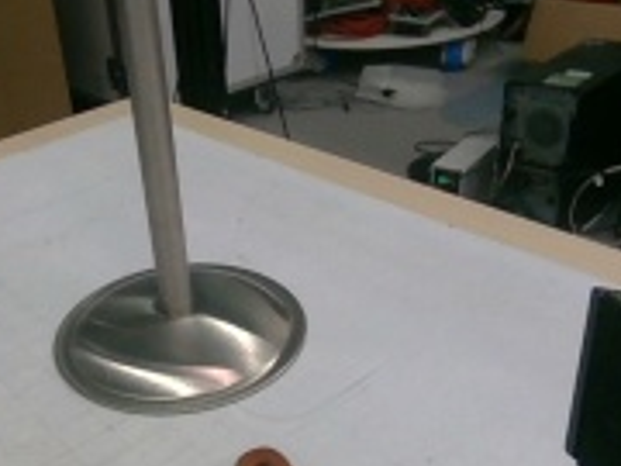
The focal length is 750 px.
### Estimate the camera's range to point 198,8. Give it in m. Answer in a sentence.
Looking through the camera, point 198,8 is about 1.54 meters away.

### Find the depth of point 488,50. Give it in m. Answer in a sentence.
Relative to the camera, point 488,50 sits at a depth of 3.31 meters.

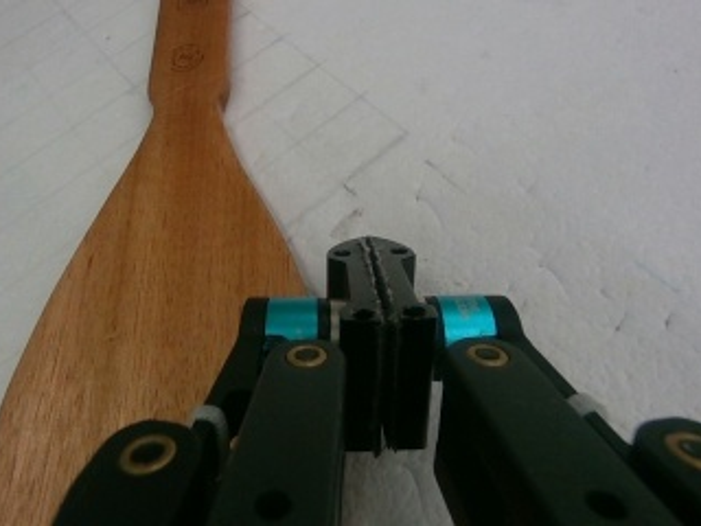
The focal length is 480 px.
### Estimate the camera's range to point 29,489. Give it in m. Answer in a sentence.
Looking through the camera, point 29,489 is about 0.10 meters away.

### Find the depth of point 662,408. Give it in m. Answer in a sentence.
Relative to the camera, point 662,408 sits at a depth of 0.10 meters.

